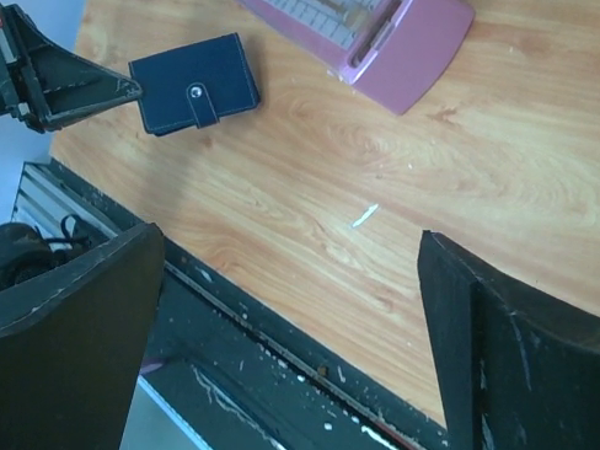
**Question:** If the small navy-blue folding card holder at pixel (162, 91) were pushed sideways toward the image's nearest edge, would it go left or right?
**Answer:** left

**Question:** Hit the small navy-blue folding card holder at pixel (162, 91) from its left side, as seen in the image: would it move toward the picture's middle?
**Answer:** yes

